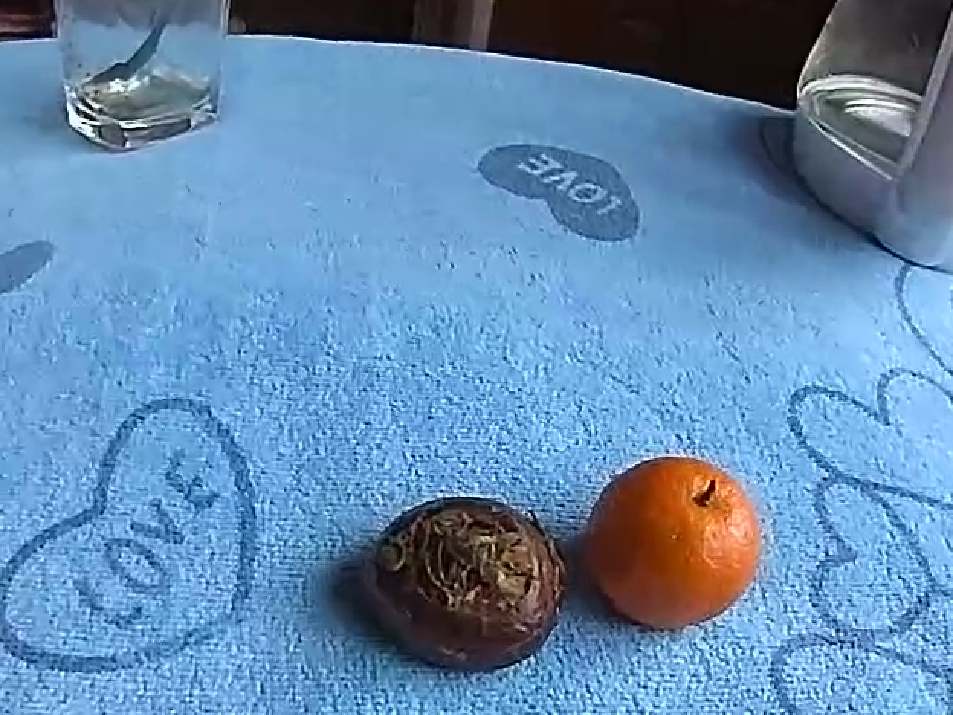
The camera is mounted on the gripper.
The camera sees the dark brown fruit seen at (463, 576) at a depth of 18.9cm.
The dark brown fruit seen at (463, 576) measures 4.0cm across.
